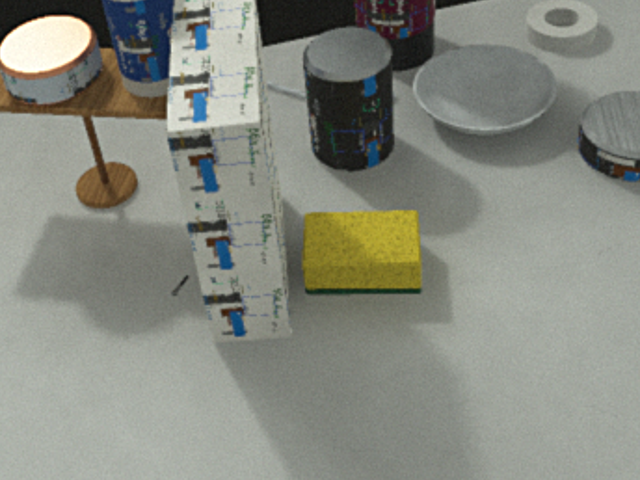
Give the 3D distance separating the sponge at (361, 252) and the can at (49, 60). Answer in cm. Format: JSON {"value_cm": 29}
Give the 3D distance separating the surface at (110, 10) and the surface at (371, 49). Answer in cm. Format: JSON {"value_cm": 23}
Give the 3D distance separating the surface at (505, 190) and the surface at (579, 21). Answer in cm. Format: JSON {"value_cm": 23}
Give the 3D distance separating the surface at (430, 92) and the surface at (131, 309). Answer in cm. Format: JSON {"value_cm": 35}
